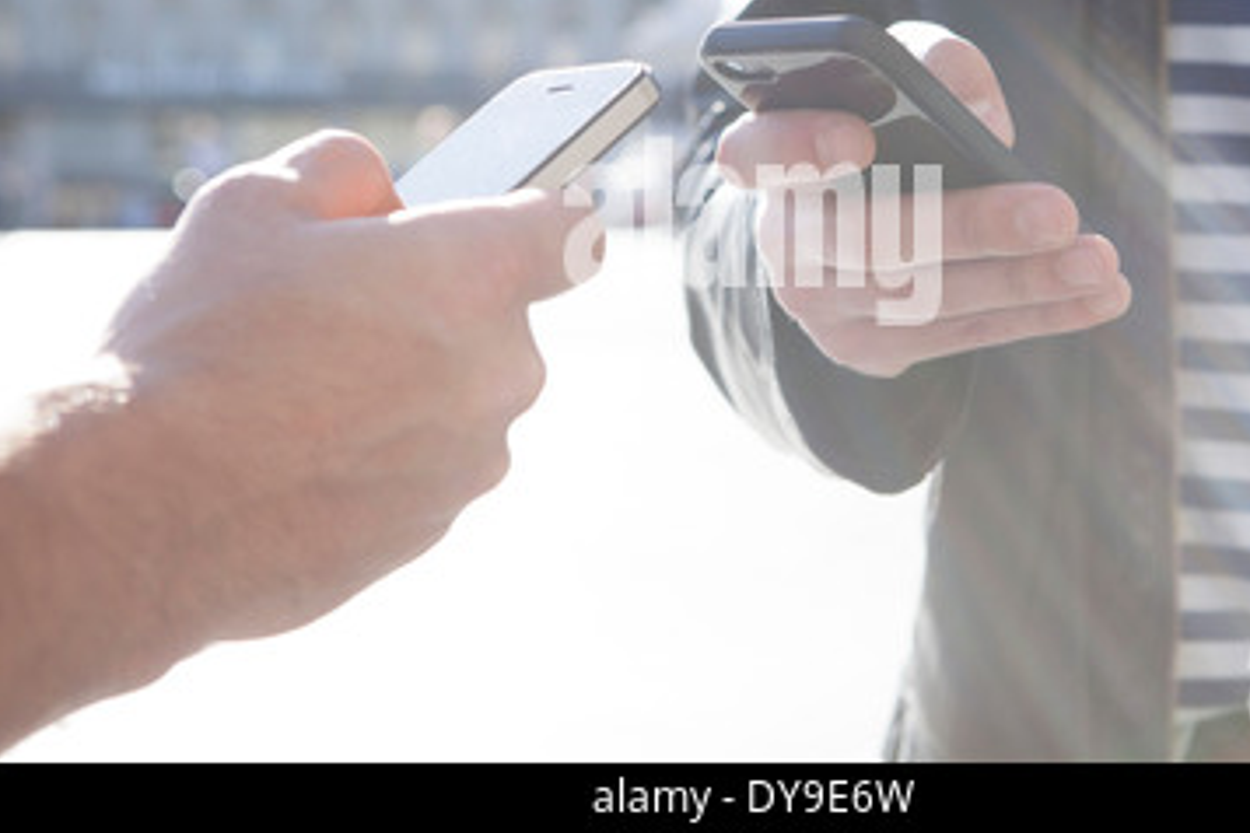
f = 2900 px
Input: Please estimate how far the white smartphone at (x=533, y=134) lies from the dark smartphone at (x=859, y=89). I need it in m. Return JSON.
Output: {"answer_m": 0.092}
